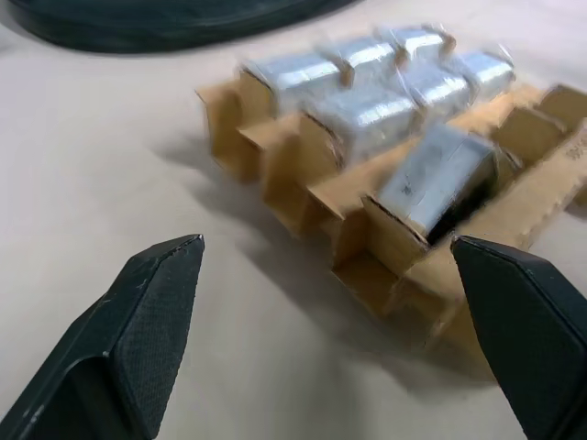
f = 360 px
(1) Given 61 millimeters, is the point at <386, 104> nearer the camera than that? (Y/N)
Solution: N
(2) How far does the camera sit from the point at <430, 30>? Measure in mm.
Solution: 216
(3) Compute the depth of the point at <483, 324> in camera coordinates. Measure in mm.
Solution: 84
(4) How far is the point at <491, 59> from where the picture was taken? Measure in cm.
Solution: 19.8
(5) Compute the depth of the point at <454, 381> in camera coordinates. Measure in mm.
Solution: 116
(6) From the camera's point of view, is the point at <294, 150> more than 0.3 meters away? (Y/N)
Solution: N
